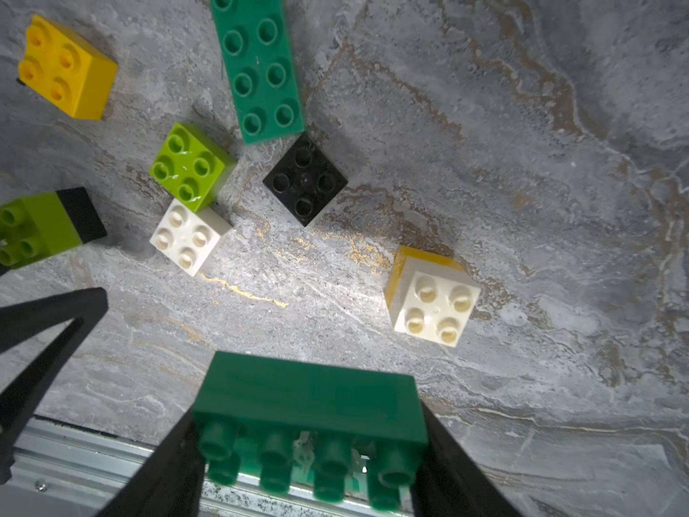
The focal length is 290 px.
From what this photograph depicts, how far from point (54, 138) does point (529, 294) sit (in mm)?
298

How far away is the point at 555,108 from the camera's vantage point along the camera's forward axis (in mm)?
154

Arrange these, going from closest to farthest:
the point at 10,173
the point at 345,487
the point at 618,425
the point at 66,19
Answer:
the point at 345,487
the point at 66,19
the point at 10,173
the point at 618,425

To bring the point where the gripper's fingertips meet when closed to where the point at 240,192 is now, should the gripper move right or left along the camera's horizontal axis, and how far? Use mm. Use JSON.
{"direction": "left", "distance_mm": 51}

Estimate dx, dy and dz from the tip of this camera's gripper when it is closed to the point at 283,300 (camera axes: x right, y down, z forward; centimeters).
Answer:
(-3.0, -2.3, 9.2)

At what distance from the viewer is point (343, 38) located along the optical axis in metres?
0.143

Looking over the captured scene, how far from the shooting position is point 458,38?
5.67 inches

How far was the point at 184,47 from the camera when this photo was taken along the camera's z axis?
0.465ft

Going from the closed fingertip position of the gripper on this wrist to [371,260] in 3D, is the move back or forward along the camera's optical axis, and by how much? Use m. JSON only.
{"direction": "forward", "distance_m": 0.084}

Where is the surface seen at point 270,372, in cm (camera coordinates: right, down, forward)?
(-2.2, 3.0, 8.1)

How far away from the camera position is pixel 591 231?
0.570 ft

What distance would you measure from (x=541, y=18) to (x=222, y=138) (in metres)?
0.164

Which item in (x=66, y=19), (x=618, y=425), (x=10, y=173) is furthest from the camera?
(x=618, y=425)

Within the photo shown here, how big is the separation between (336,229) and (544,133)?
0.114 metres

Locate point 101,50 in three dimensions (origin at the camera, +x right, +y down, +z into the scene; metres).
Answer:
(-0.134, -0.107, 0.141)

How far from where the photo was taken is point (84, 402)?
0.219 m

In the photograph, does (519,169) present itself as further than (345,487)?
Yes

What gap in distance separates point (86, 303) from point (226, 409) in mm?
119

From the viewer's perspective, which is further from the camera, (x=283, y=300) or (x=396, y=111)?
(x=283, y=300)

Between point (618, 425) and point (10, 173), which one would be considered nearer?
point (10, 173)

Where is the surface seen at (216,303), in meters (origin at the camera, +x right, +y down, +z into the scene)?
(-0.088, 0.029, 0.188)

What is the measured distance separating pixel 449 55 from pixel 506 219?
0.085 metres

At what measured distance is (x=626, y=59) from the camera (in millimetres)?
149

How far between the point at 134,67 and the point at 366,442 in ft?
0.650

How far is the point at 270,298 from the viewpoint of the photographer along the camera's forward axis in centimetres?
18.6

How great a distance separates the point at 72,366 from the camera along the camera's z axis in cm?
20.8

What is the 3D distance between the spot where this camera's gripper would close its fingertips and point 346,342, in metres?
0.102
